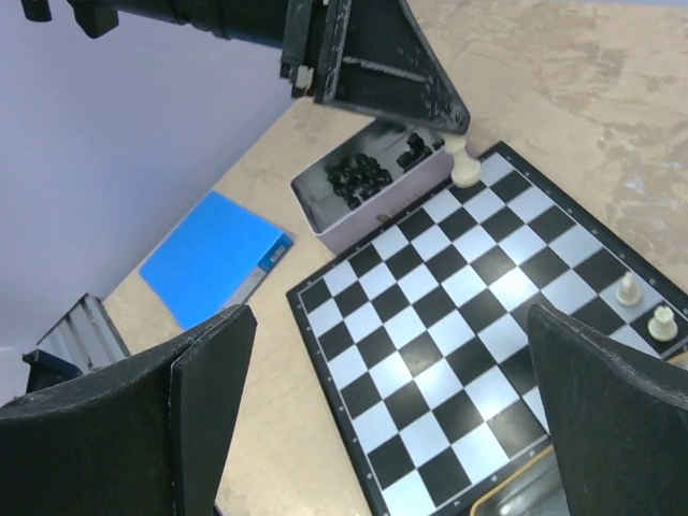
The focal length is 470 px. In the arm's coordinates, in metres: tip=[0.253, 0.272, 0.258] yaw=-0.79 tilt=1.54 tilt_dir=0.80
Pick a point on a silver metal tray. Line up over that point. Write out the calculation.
Silver metal tray: pixel (529, 495)
Where the gripper would land: (532, 470)
Error right in the image ≈ -0.006 m
Error up in the image ≈ -0.014 m
Image right, in the arm's axes = (cos(yaw), sin(yaw)) = (cos(-0.79), sin(-0.79)) = (0.704, -0.710)
Image up, in the arm's axes = (-sin(yaw), cos(yaw)) = (0.710, 0.704)
Move = error right * image right + error up * image up = -0.006 * (0.704, -0.710) + (-0.014) * (0.710, 0.704) = (-0.014, -0.006) m
New position = tip + move = (0.253, 0.272) + (-0.014, -0.006) = (0.239, 0.266) m
Length of the move = sqrt((-0.014)^2 + (-0.006)^2) = 0.015 m
Lined up to begin with (within 0.02 m)? 0.015 < 0.02, so yes
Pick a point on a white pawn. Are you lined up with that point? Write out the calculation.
White pawn: pixel (662, 325)
Where the gripper would land: (532, 470)
Error right in the image ≈ 0.106 m
Error up in the image ≈ 0.082 m
Image right, in the arm's axes = (cos(yaw), sin(yaw)) = (cos(-0.79), sin(-0.79)) = (0.704, -0.710)
Image up, in the arm's axes = (-sin(yaw), cos(yaw)) = (0.710, 0.704)
Move = error right * image right + error up * image up = 0.106 * (0.704, -0.710) + 0.082 * (0.710, 0.704) = (0.133, -0.018) m
New position = tip + move = (0.253, 0.272) + (0.133, -0.018) = (0.386, 0.254) m
Length of the move = sqrt(0.133^2 + (-0.018)^2) = 0.134 m
Lined up (within 0.02 m)? 0.134 >= 0.02, so no
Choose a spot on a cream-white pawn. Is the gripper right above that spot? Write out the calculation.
Cream-white pawn: pixel (628, 292)
Where the gripper would land: (532, 470)
Error right in the image ≈ 0.092 m
Error up in the image ≈ 0.109 m
Image right, in the arm's axes = (cos(yaw), sin(yaw)) = (cos(-0.79), sin(-0.79)) = (0.704, -0.710)
Image up, in the arm's axes = (-sin(yaw), cos(yaw)) = (0.710, 0.704)
Move = error right * image right + error up * image up = 0.092 * (0.704, -0.710) + 0.109 * (0.710, 0.704) = (0.142, 0.011) m
New position = tip + move = (0.253, 0.272) + (0.142, 0.011) = (0.395, 0.283) m
Length of the move = sqrt(0.142^2 + 0.011^2) = 0.142 m
Lined up (within 0.02 m)? 0.142 >= 0.02, so no
